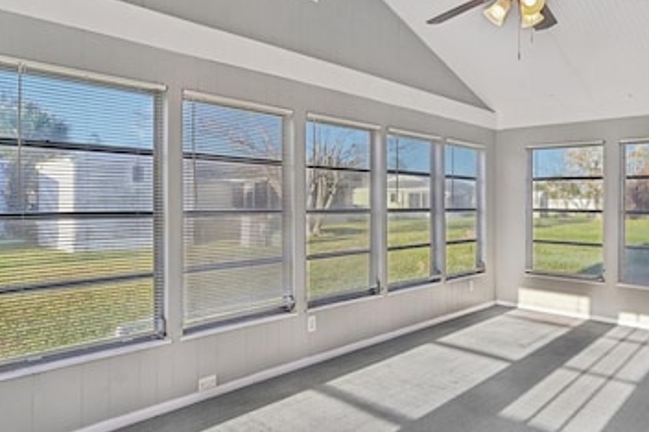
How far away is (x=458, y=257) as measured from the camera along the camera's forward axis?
685 cm

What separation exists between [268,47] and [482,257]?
14.3 ft

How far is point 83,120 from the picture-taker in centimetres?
361

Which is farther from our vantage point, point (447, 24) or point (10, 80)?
point (447, 24)

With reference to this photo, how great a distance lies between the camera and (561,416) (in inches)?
146

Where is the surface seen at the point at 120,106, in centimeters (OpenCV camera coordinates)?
(-140, -77, 377)

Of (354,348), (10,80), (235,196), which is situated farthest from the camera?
(354,348)

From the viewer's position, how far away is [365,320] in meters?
5.58

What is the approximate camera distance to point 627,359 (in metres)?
4.93

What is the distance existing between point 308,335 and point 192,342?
4.04 ft

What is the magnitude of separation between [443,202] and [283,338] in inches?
114

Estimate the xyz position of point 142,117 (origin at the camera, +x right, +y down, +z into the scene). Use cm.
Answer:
(-129, -72, 387)

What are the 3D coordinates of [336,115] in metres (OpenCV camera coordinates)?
(0.14, -1.00, 5.17)

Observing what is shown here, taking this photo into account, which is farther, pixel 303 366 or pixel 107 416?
pixel 303 366

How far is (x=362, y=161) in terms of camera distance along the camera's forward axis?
5.55 m

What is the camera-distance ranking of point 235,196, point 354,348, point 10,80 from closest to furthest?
point 10,80
point 235,196
point 354,348

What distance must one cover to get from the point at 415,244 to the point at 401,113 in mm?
1566

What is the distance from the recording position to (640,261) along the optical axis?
6.10 m

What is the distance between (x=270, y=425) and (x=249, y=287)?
1219 mm

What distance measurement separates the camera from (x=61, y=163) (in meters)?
3.51

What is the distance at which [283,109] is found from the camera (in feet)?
15.4

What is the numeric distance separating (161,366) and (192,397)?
0.38 metres

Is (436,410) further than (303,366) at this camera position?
No
